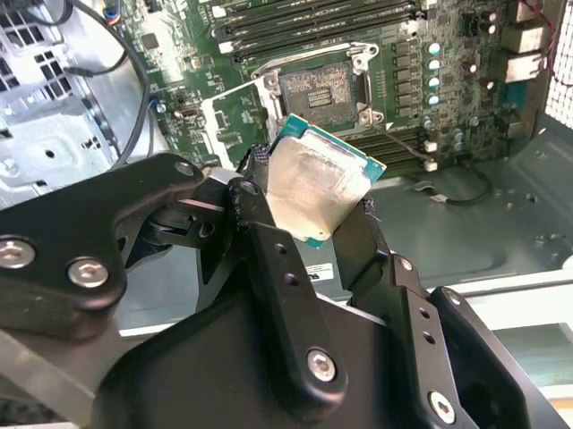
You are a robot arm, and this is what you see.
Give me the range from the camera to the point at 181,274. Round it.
30 cm
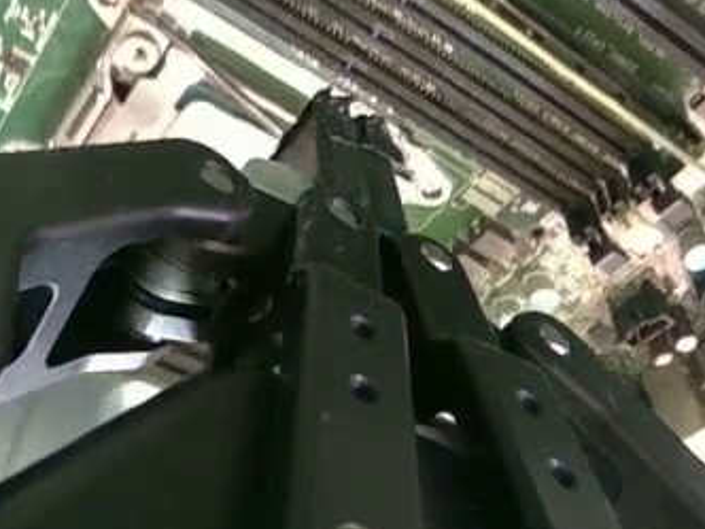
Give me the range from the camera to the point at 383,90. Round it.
20 cm
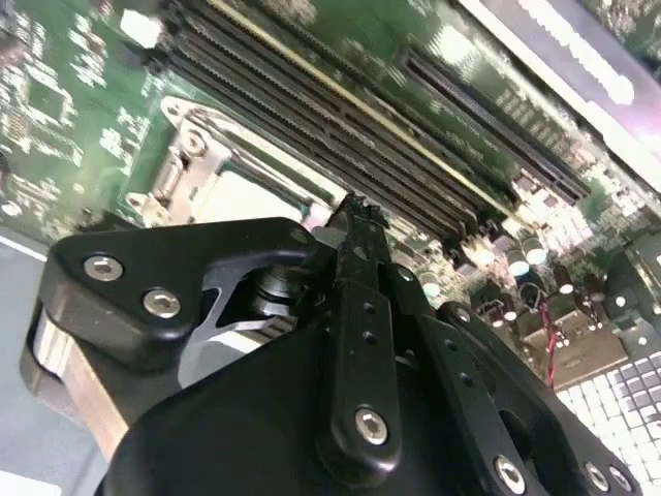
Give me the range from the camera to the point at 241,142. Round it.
16 cm
